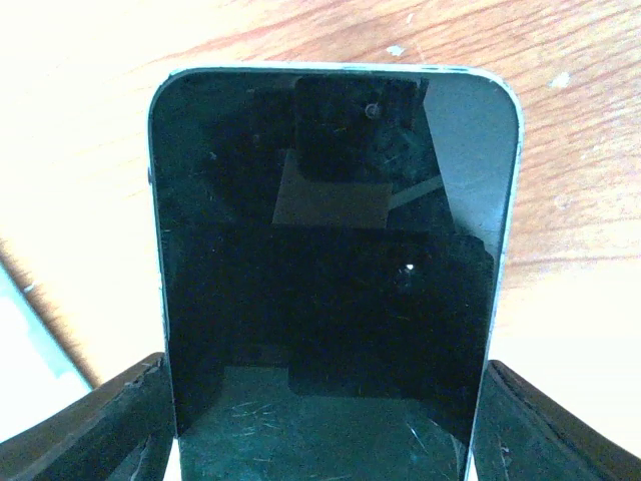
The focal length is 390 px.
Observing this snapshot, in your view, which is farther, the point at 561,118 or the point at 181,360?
the point at 561,118

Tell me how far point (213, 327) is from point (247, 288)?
1.2 centimetres

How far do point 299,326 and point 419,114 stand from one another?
0.159 feet

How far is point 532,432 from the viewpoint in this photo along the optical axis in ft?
0.225

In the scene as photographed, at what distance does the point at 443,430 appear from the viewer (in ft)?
0.289

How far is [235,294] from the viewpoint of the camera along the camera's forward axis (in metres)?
0.082

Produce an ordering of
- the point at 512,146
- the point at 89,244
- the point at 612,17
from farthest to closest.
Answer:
the point at 89,244 > the point at 612,17 > the point at 512,146

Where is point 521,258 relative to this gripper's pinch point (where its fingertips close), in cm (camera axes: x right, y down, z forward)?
(6.1, -2.7, 2.6)

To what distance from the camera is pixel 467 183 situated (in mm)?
75

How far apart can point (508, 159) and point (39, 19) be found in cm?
17.2

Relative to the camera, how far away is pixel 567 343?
122 millimetres

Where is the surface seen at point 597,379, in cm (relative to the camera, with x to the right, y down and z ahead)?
(8.7, 4.4, 12.2)

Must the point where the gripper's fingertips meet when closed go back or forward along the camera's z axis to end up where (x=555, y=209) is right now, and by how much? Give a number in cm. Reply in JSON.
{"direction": "forward", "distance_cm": 2.1}

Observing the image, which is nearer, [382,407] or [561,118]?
[382,407]

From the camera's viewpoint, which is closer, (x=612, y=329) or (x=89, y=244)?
(x=612, y=329)

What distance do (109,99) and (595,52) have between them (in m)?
0.159

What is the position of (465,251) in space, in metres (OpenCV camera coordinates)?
(0.029, 0.002, 0.078)

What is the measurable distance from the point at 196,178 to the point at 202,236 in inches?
0.46

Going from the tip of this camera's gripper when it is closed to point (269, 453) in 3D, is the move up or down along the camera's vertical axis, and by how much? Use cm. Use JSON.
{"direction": "down", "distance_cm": 1.7}

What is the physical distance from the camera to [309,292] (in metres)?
0.081

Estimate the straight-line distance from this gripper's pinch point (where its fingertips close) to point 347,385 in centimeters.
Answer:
1.0

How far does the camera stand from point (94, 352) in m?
0.166

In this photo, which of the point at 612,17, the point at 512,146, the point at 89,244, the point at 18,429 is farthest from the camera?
the point at 18,429

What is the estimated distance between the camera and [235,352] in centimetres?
8.5

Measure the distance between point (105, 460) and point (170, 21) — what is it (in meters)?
0.133

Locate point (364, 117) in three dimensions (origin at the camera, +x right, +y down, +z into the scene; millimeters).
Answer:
(8, -22, 73)

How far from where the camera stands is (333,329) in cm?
8.3
